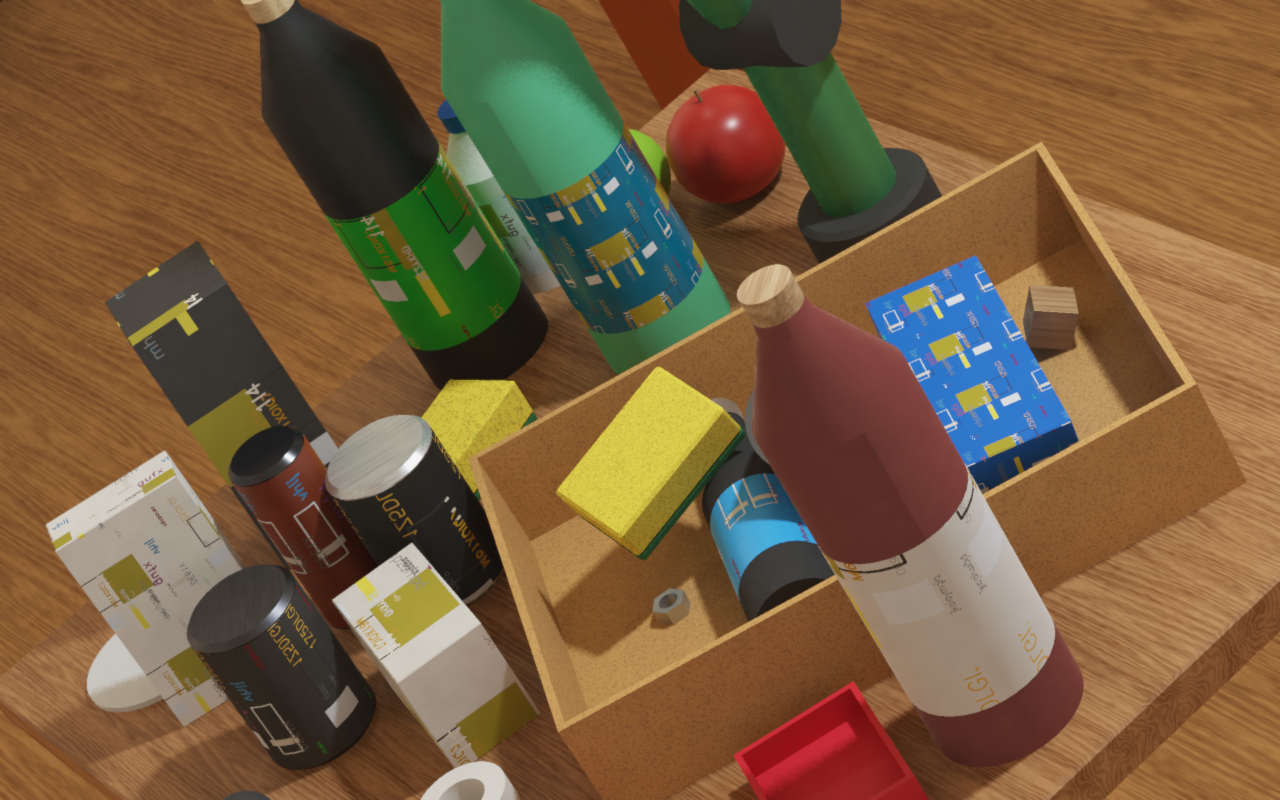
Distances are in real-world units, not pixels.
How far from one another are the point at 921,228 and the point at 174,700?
0.55m

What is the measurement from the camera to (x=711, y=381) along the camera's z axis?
2.57 m

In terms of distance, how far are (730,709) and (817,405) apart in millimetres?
279

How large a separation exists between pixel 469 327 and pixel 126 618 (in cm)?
31.7

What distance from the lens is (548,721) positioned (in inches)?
96.57

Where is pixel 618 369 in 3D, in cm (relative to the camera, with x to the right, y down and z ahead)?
(-1.4, -2.0, 269.3)

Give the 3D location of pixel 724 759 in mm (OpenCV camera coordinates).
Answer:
(47, 202, 2343)

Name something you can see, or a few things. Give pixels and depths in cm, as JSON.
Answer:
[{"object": "can", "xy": [414, 503], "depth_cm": 253.2}, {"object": "bottle", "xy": [906, 529], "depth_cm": 214.3}]

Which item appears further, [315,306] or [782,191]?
[315,306]

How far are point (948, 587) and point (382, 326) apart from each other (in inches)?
94.95

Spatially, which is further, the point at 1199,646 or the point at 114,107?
the point at 114,107

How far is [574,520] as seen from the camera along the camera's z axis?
2.59 m

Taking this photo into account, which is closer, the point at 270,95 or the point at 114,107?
the point at 270,95

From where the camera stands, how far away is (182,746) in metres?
2.61

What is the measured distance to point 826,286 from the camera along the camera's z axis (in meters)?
2.55

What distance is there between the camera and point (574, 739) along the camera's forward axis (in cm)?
231.5

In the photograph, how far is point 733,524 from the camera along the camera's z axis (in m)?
2.41

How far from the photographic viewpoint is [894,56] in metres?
4.46
